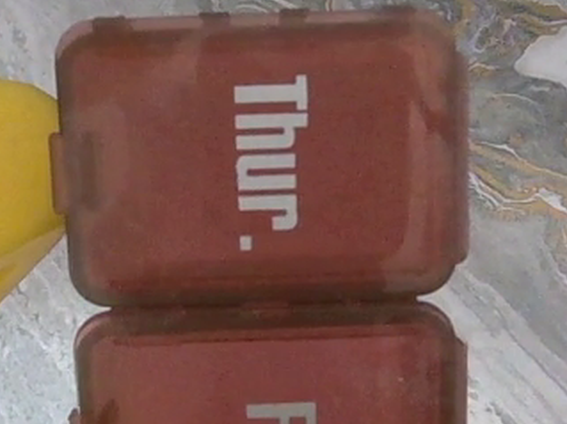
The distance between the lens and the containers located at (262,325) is 0.068 m.
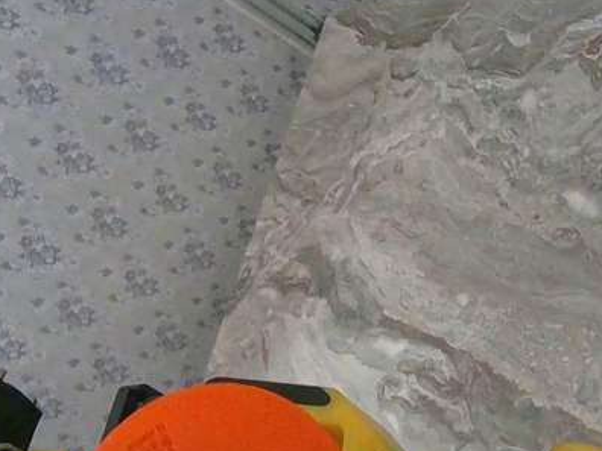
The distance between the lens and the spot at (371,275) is 0.567 m.
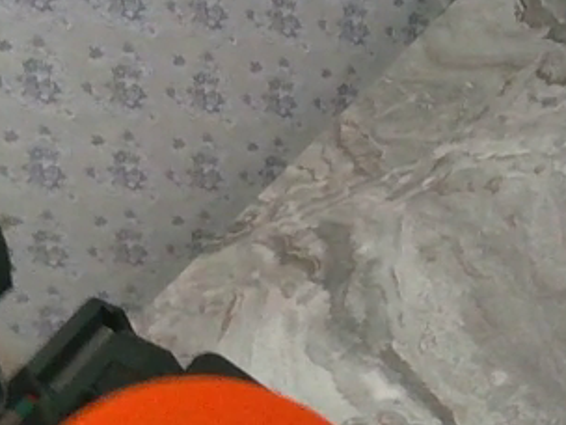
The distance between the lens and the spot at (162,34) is 0.723 m.
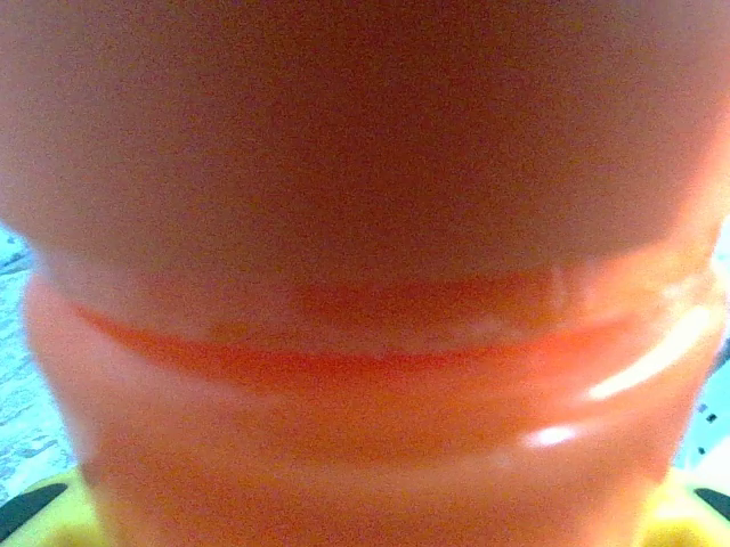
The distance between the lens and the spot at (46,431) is 0.410 m.
